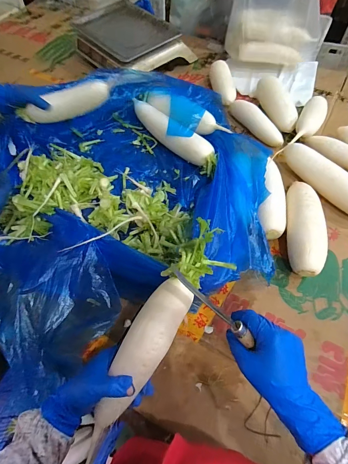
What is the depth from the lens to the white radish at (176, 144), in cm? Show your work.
Opposite edges: (135, 112), (215, 162)
True size across the line of sight ≈ 24.7 cm
Apparent size = sqrt((215 - 135)^2 + (162 - 112)^2) = 94 px
Focal length ≈ 280 px
Distance from the camera = focal length * true size / apparent size = 280 * 24.7 / 94 = 73.6 cm
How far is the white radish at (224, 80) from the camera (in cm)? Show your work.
Opposite edges: (215, 61), (229, 105)
True size across the line of sight ≈ 14.6 cm
Apparent size = sqrt((229 - 215)^2 + (105 - 61)^2) = 46 px
Distance from the camera = focal length * true size / apparent size = 280 * 14.6 / 46 = 88.9 cm
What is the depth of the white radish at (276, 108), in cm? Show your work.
Opposite edges: (260, 78), (294, 128)
True size across the line of sight ≈ 17.4 cm
Apparent size = sqrt((294 - 260)^2 + (128 - 78)^2) = 60 px
Distance from the camera = focal length * true size / apparent size = 280 * 17.4 / 60 = 81.2 cm
